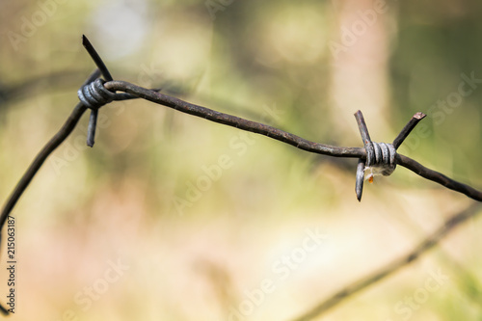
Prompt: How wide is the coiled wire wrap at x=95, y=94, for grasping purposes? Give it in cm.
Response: 0.9

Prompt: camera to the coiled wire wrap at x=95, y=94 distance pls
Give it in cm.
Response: 16.2

